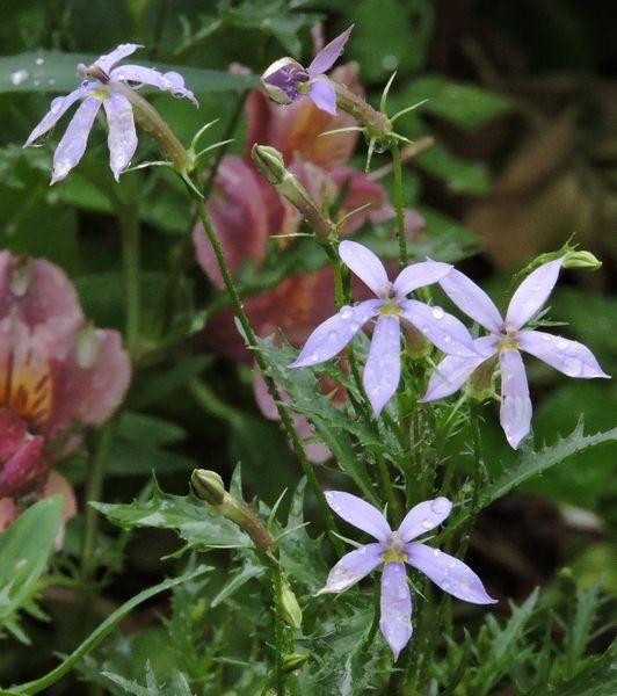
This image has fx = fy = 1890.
Along the viewing direction, how far away is the green stem near (x=267, y=376)?
1) 39 cm 2) 78 cm
1) 39 cm
How far away does the unopened bud near (x=290, y=607) sit from the point where this was shot?
1) 36 cm 2) 14 cm 3) 23 cm
1) 36 cm
how far away is the serrated green leaf near (x=179, y=520) from the camera in this shot
1) 174 cm 2) 39 cm 3) 18 cm 4) 82 cm
2) 39 cm
